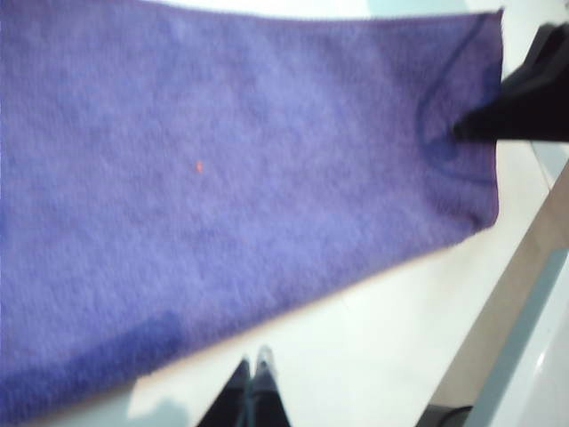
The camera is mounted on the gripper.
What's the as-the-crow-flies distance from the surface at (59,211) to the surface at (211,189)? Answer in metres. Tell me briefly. The surface at (59,211) and the surface at (211,189) are 0.061 metres apart.
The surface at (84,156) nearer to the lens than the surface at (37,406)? no
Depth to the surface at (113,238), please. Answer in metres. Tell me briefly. From the lens, the surface at (113,238) is about 0.150 metres away.
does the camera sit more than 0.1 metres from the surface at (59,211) yes
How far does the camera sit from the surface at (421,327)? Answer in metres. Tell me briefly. The depth of the surface at (421,327) is 0.265 metres.
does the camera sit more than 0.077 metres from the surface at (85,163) yes
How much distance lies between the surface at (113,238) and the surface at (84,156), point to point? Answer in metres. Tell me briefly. Between the surface at (113,238) and the surface at (84,156), the distance is 0.033 metres.
